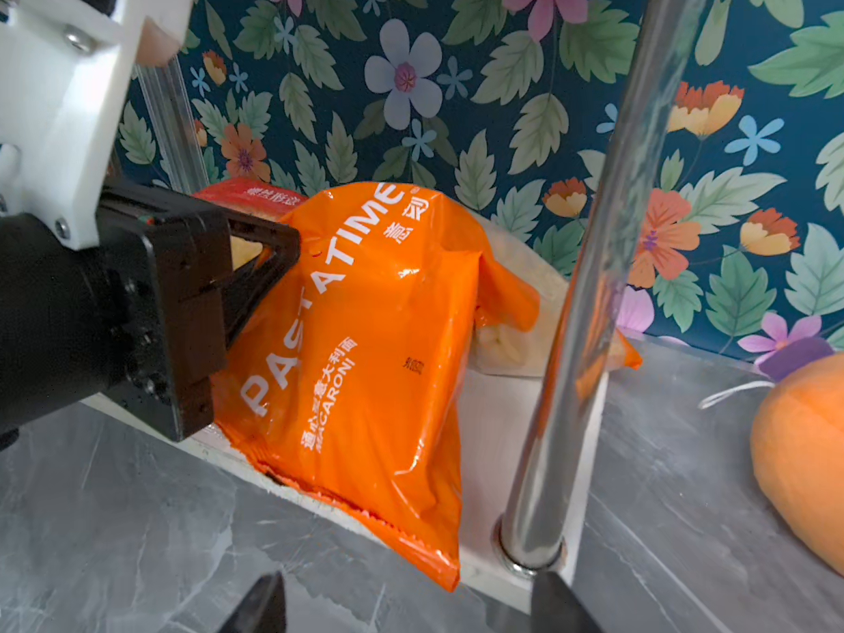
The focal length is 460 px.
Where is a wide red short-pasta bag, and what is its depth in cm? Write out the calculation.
Position in the image: (336, 388)
Edge pixels: (325, 501), (464, 209)
Size in the image = sqrt((464 - 325)^2 + (501 - 209)^2) = 323 px
True size: about 13.9 cm
Depth = focal length * true size / size in the image = 460 * 13.9 / 323 = 19.8 cm
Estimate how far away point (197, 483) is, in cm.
30.3
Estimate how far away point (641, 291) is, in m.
0.43
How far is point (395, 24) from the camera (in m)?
0.43
